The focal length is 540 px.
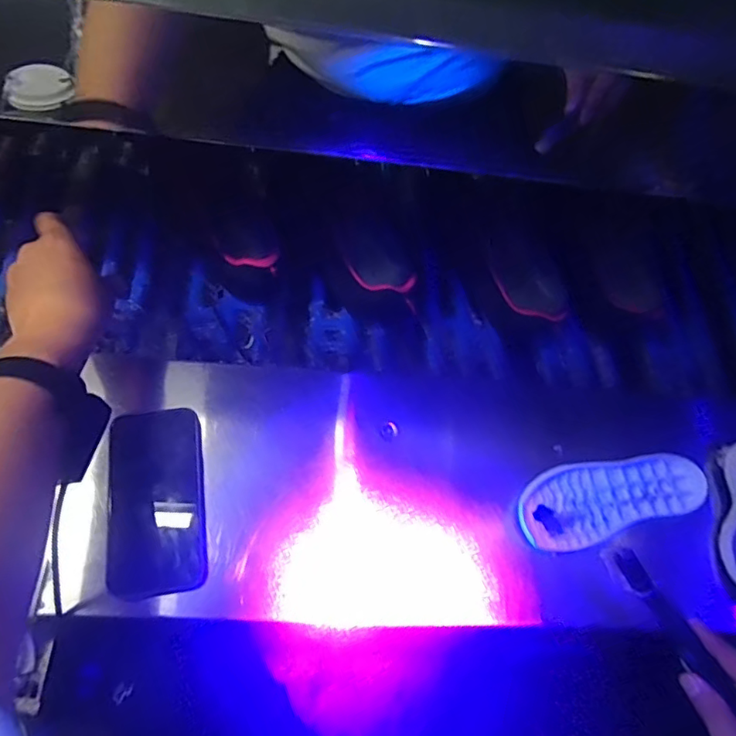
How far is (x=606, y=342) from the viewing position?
678 mm

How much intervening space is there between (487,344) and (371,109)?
0.414 metres

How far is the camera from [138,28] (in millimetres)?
472

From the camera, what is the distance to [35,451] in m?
0.339

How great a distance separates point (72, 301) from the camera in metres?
0.425

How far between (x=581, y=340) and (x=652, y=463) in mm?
172

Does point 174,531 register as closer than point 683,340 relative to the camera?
Yes

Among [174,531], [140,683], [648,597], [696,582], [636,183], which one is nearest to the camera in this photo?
[648,597]

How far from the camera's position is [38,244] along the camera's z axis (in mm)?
446

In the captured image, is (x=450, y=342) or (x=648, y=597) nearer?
(x=648, y=597)

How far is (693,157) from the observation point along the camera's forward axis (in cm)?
80.2

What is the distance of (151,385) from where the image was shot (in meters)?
0.606

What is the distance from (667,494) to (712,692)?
0.213m

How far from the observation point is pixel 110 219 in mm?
671

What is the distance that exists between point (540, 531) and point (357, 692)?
0.786m

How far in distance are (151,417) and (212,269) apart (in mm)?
219

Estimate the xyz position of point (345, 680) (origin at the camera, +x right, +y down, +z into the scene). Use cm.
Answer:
(-4.5, 64.5, 111.8)

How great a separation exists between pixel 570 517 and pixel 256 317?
404mm

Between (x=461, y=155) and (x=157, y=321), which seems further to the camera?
(x=461, y=155)

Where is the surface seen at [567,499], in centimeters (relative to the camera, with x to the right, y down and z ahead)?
(20.0, 13.2, 54.4)

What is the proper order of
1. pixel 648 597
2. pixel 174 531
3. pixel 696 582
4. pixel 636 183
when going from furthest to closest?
pixel 636 183, pixel 696 582, pixel 174 531, pixel 648 597

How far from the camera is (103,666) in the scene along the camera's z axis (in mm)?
566

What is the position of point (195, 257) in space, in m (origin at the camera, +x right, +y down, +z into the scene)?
(-0.208, -0.133, 0.656)
